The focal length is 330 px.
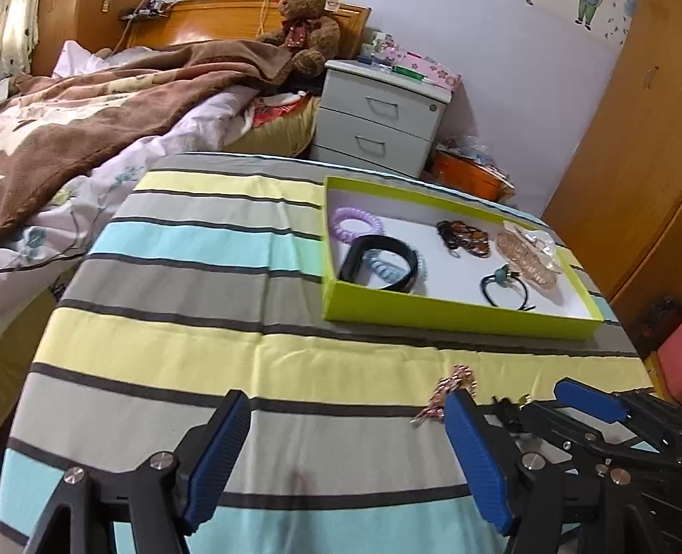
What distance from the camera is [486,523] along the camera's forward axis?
13.0 centimetres

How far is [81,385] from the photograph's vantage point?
0.14 metres

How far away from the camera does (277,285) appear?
0.23 metres

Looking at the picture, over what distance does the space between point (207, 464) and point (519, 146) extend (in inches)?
62.10

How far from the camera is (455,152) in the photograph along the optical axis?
1246 millimetres

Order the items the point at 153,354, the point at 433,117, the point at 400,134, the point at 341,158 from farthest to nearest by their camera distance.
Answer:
the point at 341,158 > the point at 400,134 > the point at 433,117 > the point at 153,354

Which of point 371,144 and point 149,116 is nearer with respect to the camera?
point 149,116

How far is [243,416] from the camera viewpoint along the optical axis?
0.346ft

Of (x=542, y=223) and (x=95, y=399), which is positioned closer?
(x=95, y=399)

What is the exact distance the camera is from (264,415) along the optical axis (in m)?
0.16

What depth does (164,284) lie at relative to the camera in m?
0.21

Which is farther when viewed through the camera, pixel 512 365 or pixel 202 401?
pixel 512 365

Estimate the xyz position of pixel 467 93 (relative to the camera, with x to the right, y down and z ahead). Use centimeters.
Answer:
(53.8, -81.0, 119.5)

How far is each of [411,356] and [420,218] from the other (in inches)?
6.96

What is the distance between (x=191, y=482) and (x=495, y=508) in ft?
0.25

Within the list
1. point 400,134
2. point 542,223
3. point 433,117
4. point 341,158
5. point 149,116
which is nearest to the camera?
point 542,223

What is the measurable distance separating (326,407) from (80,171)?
0.52 meters

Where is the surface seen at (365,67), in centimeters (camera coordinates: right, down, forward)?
(8.0, -70.9, 94.3)

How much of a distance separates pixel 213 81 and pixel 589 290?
90.6 centimetres

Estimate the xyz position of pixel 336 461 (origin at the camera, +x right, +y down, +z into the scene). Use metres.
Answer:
(-0.003, 0.093, 0.148)

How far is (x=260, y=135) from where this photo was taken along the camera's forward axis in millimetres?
829

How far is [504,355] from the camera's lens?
23.0 cm

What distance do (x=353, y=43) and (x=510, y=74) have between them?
26.46 inches
